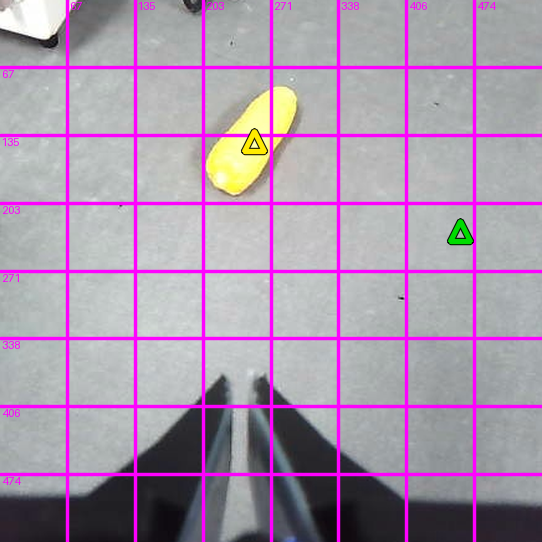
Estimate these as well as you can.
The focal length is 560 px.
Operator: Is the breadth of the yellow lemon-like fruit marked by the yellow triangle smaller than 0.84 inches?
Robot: no
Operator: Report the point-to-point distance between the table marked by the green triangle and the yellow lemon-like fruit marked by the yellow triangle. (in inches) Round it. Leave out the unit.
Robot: 8
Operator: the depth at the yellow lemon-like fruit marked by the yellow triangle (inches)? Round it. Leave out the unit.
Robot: 19
